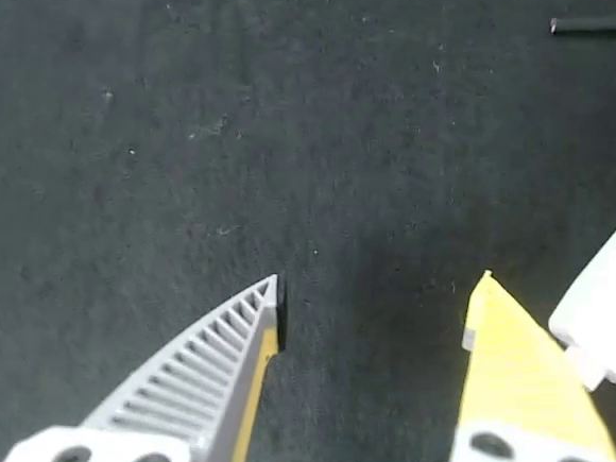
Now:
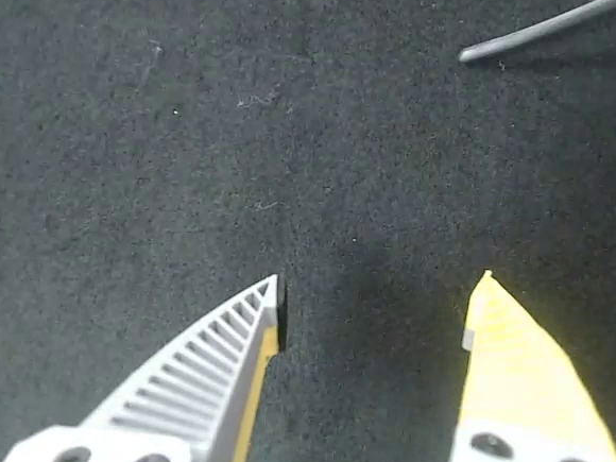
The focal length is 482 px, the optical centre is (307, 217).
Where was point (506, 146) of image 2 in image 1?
[448, 143]
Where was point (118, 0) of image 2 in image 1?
[65, 52]
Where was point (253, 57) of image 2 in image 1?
[198, 91]
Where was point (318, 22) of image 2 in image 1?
[256, 50]
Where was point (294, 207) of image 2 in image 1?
[254, 228]
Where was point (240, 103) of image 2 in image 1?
[191, 136]
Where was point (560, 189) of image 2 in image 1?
[505, 179]
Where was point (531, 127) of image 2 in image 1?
[470, 123]
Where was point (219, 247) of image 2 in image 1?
[187, 276]
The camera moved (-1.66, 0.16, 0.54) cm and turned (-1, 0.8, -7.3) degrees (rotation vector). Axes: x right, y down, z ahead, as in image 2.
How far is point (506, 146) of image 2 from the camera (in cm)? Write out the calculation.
Match in image 1: (448, 143)
Lens distortion: small
With the camera's turn undone = (448, 143) rotated by (1, -0.8, 7.3) degrees = (450, 153)
Parallax in x = 450 − 506 = -56 px
Pixels from centre = 450 − 307 = 143 px
Depth = (focal length × move right − pixels from centre × move ahead) ÷ parallax = (482 × (-1.66) − 143 × 0.54) ÷ (-56) = (-800.12 − 77.22) ÷ (-56) = -877.34 ÷ (-56) = 15.7 cm
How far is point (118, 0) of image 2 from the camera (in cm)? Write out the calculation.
Match in image 1: (65, 52)
Lens distortion: small
With the camera's turn undone = (65, 52) rotated by (1, -0.8, 7.3) degrees = (79, 11)
Parallax in x = 79 − 118 = -39 px
Pixels from centre = 79 − 307 = -228 px
Depth = (focal length × move right − pixels from centre × move ahead) ÷ parallax = (482 × (-1.66) − (-228) × 0.54) ÷ (-39) = (-800.12 − (-123.12)) ÷ (-39) = -677 ÷ (-39) = 17.4 cm
